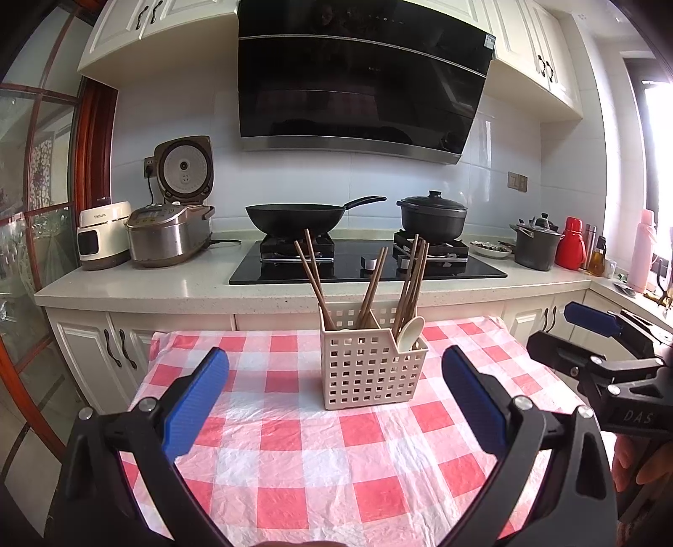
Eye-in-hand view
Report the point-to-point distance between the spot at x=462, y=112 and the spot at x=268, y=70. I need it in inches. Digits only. 29.6
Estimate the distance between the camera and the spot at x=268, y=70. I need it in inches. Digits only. 25.1
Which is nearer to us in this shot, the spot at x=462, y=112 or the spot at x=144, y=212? spot at x=144, y=212
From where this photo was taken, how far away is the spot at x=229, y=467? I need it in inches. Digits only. 9.6
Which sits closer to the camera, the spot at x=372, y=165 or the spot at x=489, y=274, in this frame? spot at x=489, y=274
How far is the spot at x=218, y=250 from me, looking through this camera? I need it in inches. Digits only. 34.1
